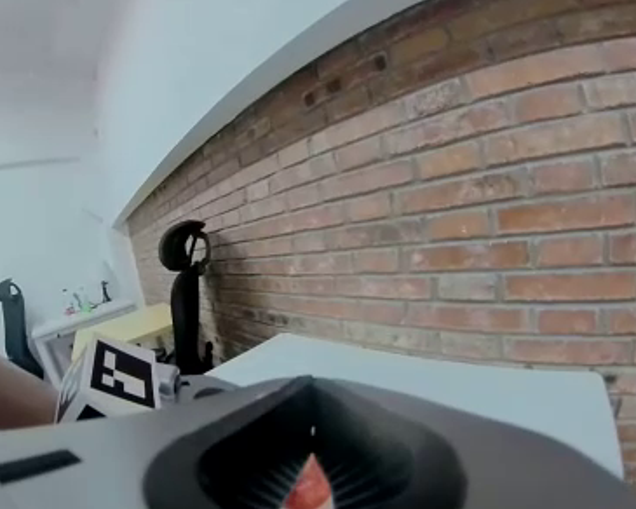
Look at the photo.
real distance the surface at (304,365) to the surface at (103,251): 2233 mm
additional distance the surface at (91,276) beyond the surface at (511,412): 1502 mm
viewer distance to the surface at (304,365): 598 mm
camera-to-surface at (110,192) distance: 1665 mm
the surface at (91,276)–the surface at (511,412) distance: 2630 mm
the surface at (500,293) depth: 398 mm
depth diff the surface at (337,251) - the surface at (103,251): -1292 mm
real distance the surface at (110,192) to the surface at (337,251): 1960 mm
